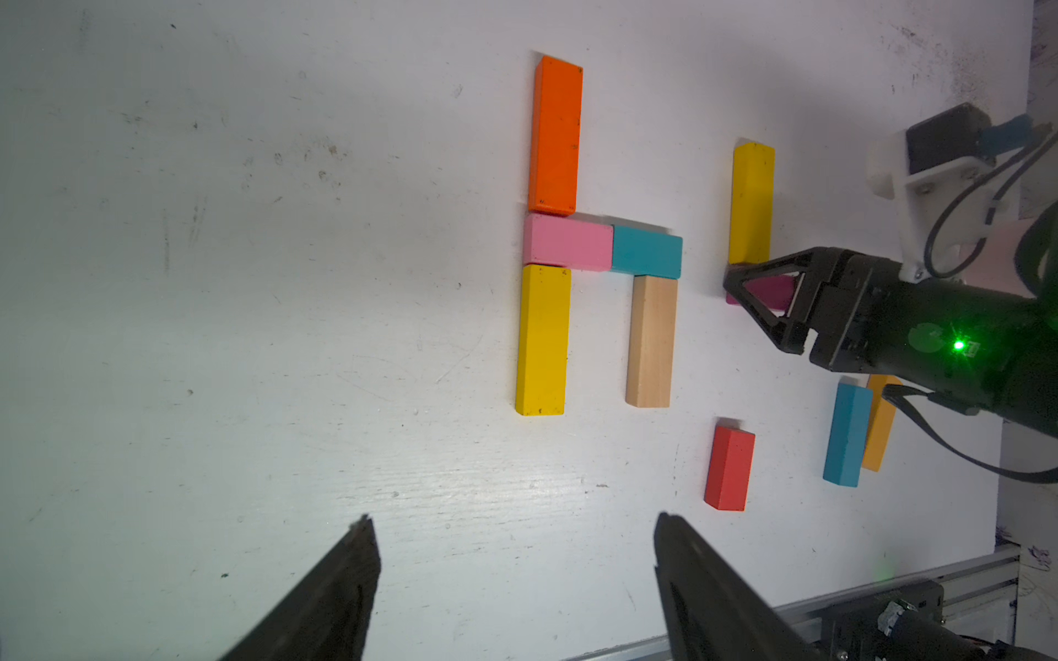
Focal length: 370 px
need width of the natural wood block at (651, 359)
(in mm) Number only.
32
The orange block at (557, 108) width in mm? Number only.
30
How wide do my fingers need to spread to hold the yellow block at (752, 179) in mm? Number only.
34
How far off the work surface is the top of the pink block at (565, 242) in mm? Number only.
16
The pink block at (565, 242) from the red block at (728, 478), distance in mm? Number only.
220
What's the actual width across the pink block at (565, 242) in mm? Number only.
29
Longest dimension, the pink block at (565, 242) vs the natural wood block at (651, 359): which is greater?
natural wood block
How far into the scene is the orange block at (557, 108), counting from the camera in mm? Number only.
232
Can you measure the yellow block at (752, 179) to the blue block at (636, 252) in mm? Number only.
127
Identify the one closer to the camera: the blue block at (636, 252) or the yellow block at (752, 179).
blue block
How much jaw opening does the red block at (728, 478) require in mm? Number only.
32
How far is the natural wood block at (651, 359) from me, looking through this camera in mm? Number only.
264
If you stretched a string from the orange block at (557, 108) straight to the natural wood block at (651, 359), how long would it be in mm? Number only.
169
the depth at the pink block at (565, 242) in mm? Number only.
235
